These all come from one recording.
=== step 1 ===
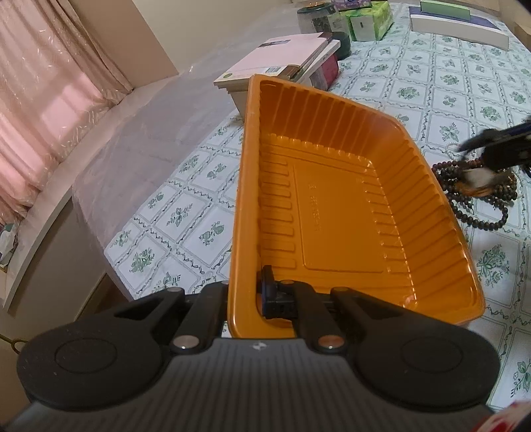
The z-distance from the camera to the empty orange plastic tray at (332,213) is 23cm.
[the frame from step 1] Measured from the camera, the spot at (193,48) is 106cm away.
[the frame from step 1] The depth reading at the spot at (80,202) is 64cm.
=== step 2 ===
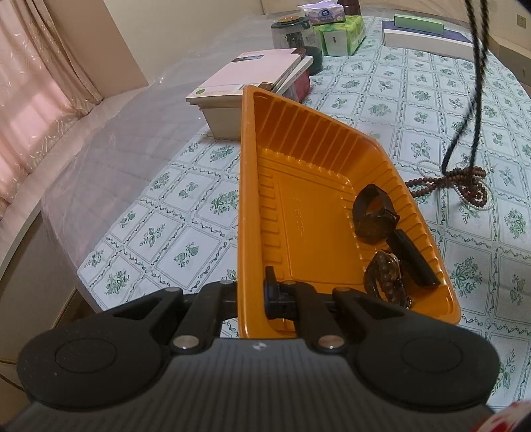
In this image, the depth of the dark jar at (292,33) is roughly 51cm.
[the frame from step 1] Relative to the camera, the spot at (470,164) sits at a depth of 23cm.
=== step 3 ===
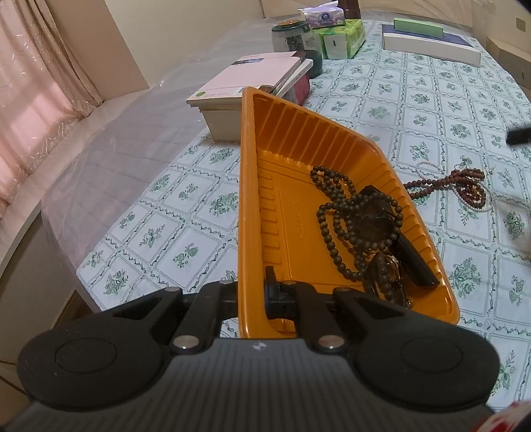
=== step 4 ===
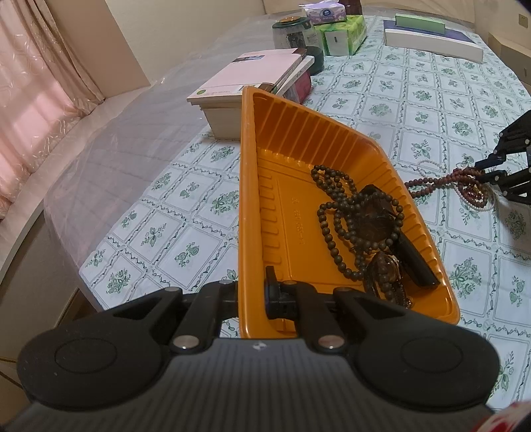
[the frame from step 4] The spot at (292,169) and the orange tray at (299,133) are 5cm apart.
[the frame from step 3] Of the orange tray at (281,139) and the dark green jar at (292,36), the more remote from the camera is the dark green jar.
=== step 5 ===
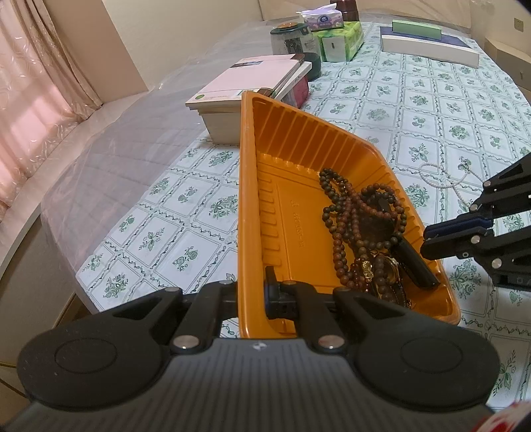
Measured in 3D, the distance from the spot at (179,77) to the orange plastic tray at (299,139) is 97cm.
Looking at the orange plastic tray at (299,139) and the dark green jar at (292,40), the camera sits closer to the orange plastic tray.
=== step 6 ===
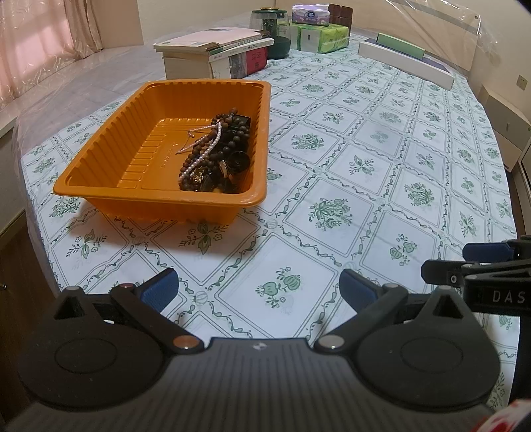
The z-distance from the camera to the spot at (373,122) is 39cm.
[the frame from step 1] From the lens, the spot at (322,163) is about 28cm away.
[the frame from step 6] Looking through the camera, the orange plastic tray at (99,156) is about 24cm away.
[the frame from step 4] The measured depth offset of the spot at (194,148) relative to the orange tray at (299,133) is 21cm.
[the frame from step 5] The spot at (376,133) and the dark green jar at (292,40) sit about 35cm from each other.
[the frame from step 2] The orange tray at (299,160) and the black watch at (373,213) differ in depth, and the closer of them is the black watch.
